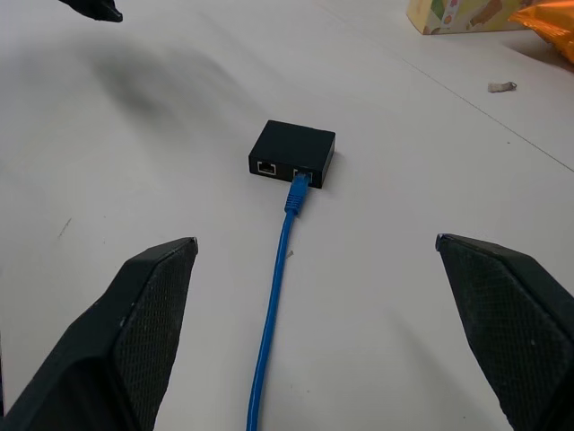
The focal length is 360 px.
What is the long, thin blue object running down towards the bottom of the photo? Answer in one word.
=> Cable
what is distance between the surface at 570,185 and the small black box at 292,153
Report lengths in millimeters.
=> 214 mm
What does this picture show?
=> It shows a gripper's view of a white surface with a small black network box that has a blue cable plugged into it.
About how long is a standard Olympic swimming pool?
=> An Olympic swimming pool is 50 metres long.
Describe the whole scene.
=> A small black box with network sockets sits on a white surface, with a blue cable plugged into one of them. Two dark gripper fingers reach in from the lower left and right. Part of a patterned box and something shiny and orange can be seen in the top right corner.
